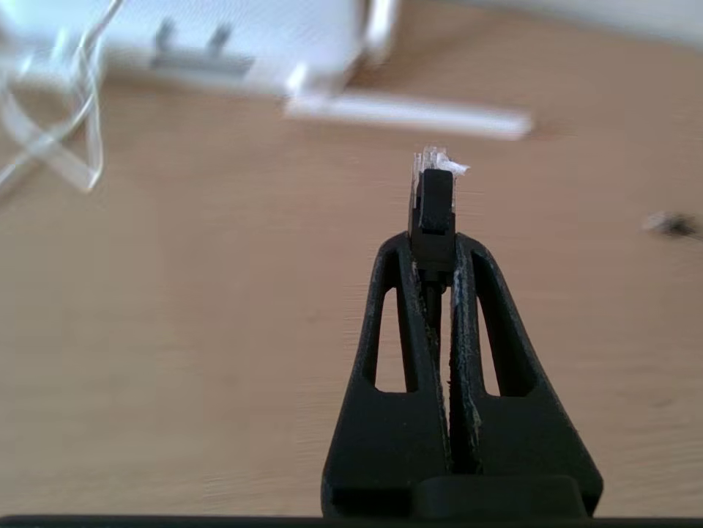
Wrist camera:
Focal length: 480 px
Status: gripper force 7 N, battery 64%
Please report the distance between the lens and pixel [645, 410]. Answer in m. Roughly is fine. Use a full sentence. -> Pixel [645, 410] lies at roughly 0.32 m from the camera.
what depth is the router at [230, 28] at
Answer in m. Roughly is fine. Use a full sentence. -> As far as I can tell, the router at [230, 28] is 0.30 m from the camera.
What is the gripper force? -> The gripper force is 7 N.
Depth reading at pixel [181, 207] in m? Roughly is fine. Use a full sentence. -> From the lens, pixel [181, 207] is about 0.30 m away.
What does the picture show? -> A black gripper is held over a light wood-coloured surface, with a blurry white device and a pale cable behind it.
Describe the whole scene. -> A black gripper with slotted fingers reaches up from the bottom over a tan, wood-grained surface. At the top left is a blurry white device that looks like a router, with a pale looped cable beside it. A small dark object lies near the right edge.
